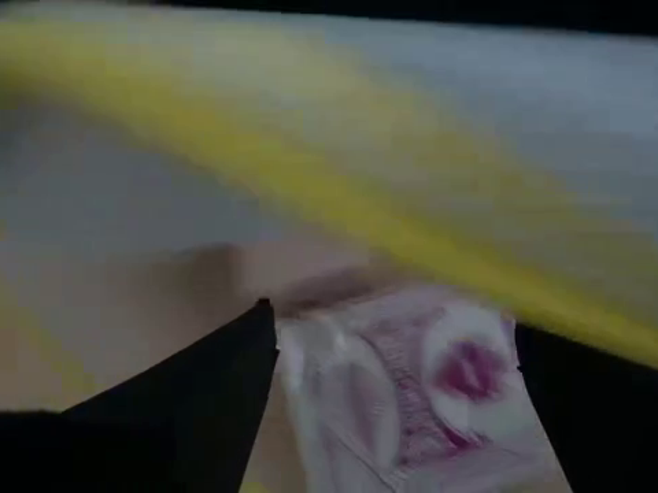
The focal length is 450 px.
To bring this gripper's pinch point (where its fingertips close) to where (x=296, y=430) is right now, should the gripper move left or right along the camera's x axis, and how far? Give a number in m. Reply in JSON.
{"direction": "left", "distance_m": 0.027}

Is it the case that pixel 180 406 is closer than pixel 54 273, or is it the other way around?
pixel 180 406

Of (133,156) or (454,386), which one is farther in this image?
(133,156)

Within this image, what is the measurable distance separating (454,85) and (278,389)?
14.0 cm

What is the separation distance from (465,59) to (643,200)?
9.1 centimetres

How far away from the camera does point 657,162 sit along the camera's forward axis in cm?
16.9

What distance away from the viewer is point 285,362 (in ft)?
0.54

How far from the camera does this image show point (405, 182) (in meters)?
0.17

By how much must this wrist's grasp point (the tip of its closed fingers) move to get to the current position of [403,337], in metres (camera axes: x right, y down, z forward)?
(0.011, 0.014, 0.053)

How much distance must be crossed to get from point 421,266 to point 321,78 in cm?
9.1

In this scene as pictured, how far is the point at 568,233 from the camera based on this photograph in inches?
6.39

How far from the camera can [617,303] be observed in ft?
0.50

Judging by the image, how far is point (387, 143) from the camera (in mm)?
180

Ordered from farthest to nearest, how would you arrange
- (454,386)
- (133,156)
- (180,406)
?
1. (133,156)
2. (454,386)
3. (180,406)

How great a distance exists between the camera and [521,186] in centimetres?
17.0

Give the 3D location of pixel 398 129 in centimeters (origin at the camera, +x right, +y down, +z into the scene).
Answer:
(2.9, -4.8, 18.2)

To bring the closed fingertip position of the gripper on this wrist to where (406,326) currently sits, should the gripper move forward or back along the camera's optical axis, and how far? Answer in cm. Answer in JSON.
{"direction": "forward", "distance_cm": 5.3}

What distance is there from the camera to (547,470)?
144 mm

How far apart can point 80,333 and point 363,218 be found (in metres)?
0.12

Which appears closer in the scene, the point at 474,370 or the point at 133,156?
the point at 474,370

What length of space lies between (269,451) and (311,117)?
0.424 ft

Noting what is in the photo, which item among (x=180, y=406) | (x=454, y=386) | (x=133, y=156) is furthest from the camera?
(x=133, y=156)

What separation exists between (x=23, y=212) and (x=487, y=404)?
7.97 inches

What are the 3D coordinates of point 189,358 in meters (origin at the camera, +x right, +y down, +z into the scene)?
(-0.023, 0.019, 0.076)

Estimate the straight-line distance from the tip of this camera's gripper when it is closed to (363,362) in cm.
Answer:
5.7

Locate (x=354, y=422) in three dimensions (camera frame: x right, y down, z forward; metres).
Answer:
(0.009, 0.062, 0.155)

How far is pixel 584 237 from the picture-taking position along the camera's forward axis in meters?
0.16
